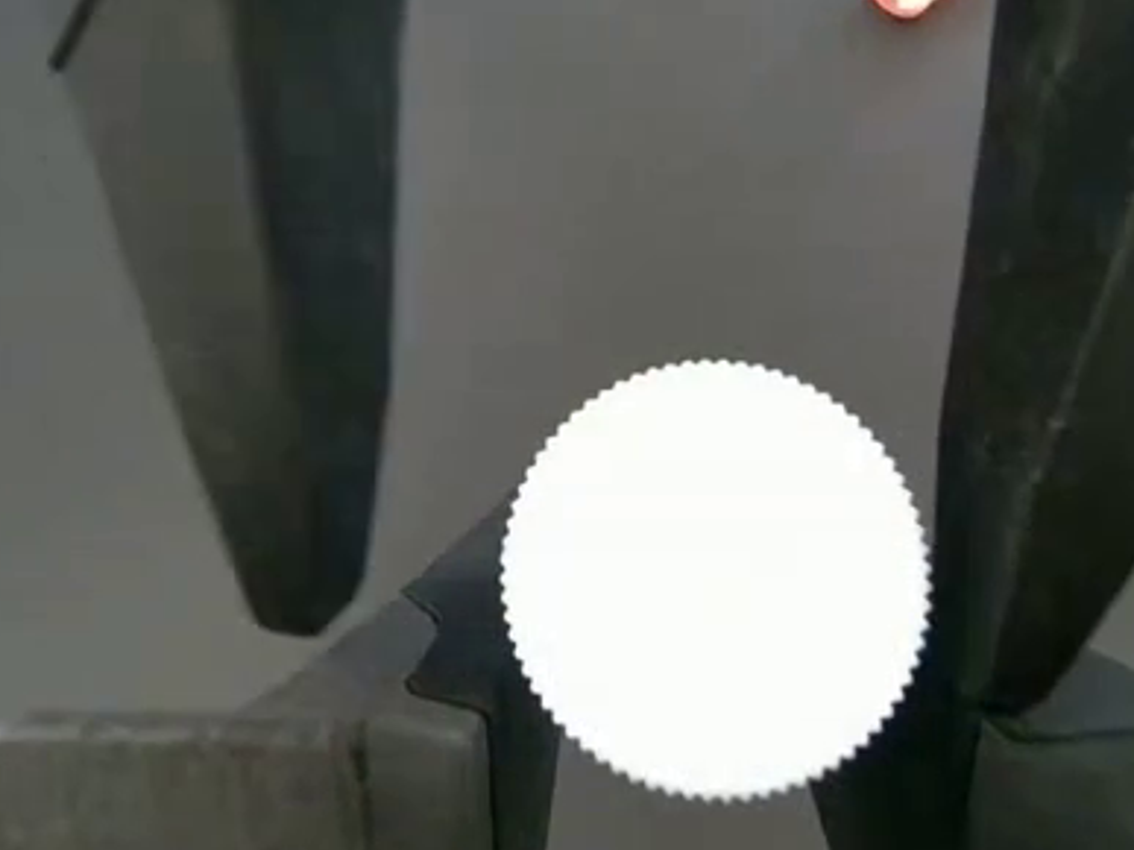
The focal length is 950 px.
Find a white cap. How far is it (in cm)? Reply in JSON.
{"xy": [716, 573], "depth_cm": 6.1}
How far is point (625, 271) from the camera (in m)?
0.265
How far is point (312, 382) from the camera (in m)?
0.063
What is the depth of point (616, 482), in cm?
6.3
